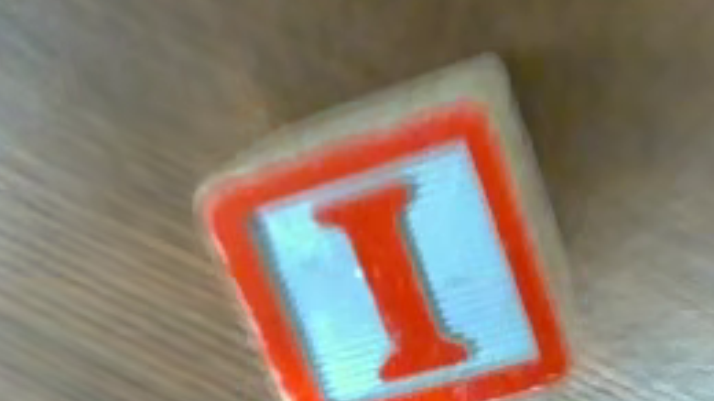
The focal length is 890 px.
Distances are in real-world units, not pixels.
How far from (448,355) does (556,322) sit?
11 millimetres

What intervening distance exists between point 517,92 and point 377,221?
0.034 m

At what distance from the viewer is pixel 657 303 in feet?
0.369

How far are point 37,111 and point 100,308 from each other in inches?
1.13

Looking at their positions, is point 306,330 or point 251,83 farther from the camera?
point 251,83

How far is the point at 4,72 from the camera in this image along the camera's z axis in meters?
0.121

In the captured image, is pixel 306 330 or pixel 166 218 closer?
pixel 306 330

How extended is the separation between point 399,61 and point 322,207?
3.3 cm

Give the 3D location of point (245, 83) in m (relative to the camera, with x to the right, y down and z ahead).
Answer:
(-0.014, -0.015, 0.115)

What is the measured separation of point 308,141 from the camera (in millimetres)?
87

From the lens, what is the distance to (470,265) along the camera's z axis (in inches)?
3.27

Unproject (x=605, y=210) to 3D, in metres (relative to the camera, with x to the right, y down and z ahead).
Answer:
(0.031, 0.001, 0.110)

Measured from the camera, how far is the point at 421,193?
0.082 m

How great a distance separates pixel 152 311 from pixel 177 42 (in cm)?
3.8

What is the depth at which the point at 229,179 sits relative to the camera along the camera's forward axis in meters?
0.086

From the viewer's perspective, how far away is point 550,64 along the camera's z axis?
0.352ft

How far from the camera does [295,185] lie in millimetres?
84

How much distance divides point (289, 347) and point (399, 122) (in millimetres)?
25

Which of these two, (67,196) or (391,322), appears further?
(67,196)

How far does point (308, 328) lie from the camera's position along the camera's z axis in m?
0.088

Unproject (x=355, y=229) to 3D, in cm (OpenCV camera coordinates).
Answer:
(0.0, 0.3, 8.4)
